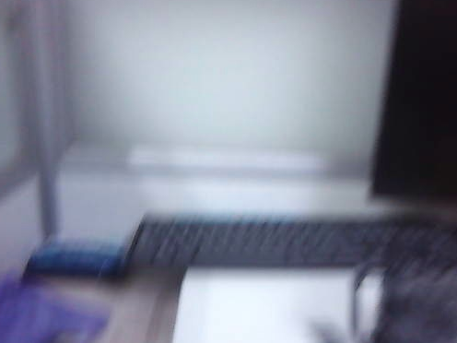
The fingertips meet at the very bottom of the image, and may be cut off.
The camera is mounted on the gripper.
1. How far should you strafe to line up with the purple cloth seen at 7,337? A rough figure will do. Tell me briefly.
Estimate: 22 centimetres left.
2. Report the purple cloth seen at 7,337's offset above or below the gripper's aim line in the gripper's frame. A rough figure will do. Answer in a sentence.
Move the gripper 26 centimetres down.
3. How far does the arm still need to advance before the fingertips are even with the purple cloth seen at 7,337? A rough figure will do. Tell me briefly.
Roughly 22 centimetres ahead of the tips.
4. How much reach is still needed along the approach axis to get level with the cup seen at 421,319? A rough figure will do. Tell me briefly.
Approx. 17 centimetres.
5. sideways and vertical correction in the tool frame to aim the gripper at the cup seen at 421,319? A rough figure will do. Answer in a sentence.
Shift 16 centimetres right and 19 centimetres down.
